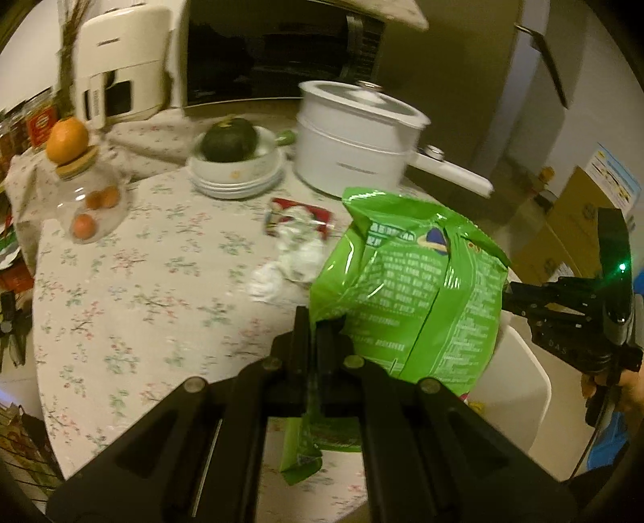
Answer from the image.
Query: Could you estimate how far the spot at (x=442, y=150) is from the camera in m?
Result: 0.570
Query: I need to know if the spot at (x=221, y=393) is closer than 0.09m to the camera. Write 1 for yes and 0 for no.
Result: 1
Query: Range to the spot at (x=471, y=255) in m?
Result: 0.115
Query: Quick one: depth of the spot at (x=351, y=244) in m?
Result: 0.115
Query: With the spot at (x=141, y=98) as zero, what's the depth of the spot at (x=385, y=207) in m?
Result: -0.239
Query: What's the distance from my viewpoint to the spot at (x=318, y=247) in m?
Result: 0.264
